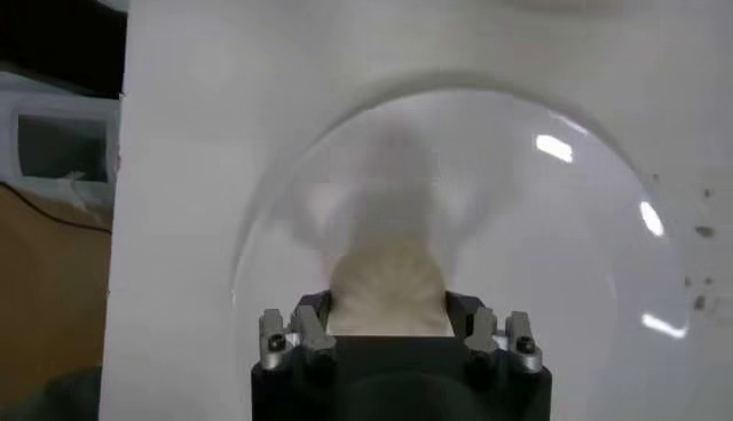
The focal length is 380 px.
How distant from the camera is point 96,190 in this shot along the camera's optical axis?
79.2cm

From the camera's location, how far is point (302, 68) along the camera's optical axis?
0.28 m

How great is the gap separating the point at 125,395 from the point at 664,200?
42.7cm

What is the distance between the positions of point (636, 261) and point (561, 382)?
4.24 inches

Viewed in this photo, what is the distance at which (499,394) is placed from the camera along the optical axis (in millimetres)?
135

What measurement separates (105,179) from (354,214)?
75.8 cm

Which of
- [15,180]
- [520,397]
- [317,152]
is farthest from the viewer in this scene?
[15,180]

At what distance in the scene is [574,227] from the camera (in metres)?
0.28

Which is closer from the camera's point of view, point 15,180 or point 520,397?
point 520,397

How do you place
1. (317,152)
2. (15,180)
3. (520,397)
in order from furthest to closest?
1. (15,180)
2. (317,152)
3. (520,397)

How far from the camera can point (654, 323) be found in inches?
11.32

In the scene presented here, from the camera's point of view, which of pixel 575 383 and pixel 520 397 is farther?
pixel 575 383

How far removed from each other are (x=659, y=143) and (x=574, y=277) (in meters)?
0.13

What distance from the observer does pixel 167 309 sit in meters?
0.27

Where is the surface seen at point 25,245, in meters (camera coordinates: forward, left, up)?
(0.989, 0.906, -0.080)

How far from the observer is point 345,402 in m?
0.13

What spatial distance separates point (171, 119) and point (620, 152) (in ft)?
1.11

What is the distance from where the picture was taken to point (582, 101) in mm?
291

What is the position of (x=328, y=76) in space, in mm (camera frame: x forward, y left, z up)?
(277, 31, 102)

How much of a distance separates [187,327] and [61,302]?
3.338 ft

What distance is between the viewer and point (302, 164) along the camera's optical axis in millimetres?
256

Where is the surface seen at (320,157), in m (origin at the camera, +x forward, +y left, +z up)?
(0.257, 0.034, 0.039)

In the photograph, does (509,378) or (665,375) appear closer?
(509,378)
